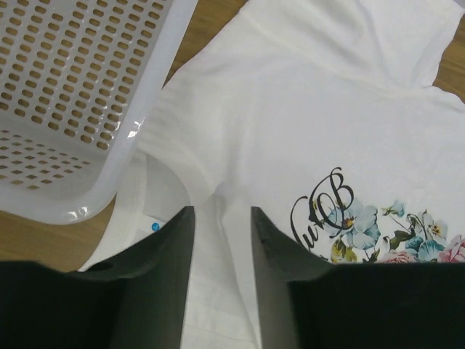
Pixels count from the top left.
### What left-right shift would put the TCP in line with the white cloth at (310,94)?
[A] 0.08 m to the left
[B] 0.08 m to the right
[B] 0.08 m to the right

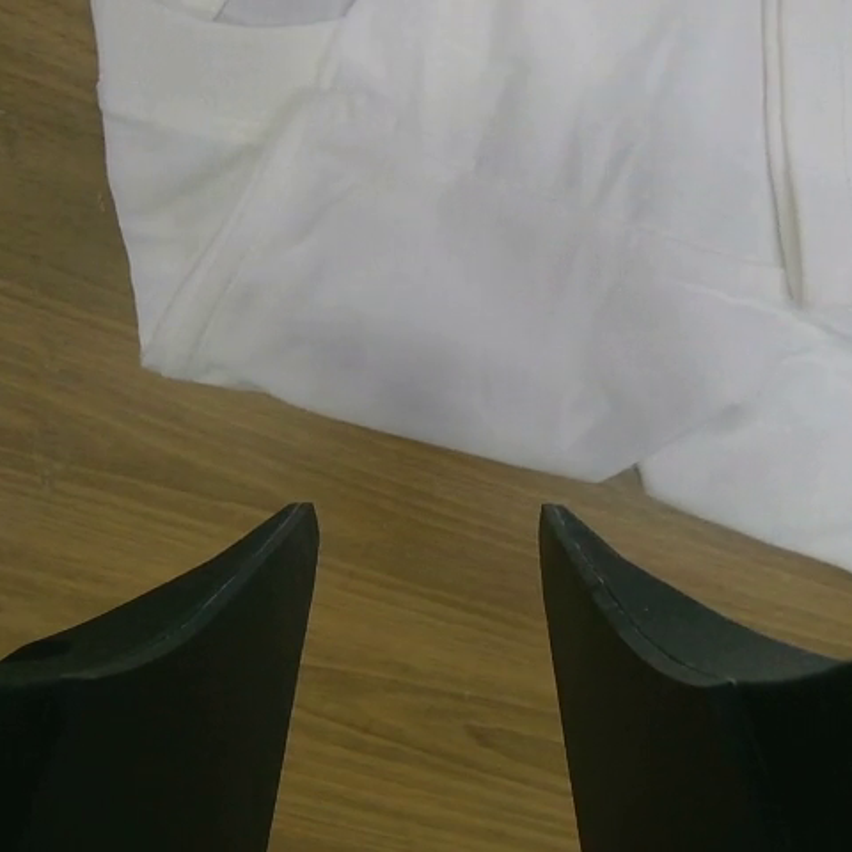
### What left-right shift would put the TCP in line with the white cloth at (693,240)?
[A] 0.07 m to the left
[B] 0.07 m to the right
[B] 0.07 m to the right

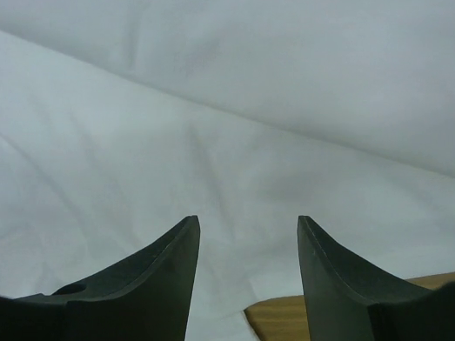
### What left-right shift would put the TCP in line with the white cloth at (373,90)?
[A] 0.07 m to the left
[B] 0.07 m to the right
[B] 0.07 m to the right

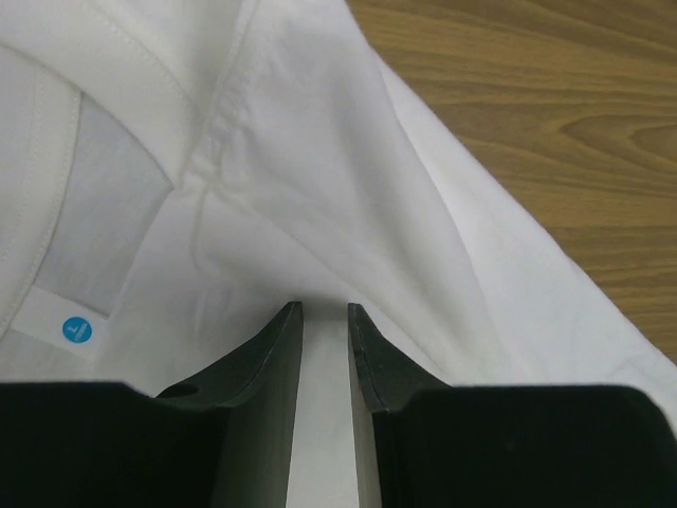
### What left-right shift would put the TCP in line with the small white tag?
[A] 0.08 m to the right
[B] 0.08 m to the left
[B] 0.08 m to the left

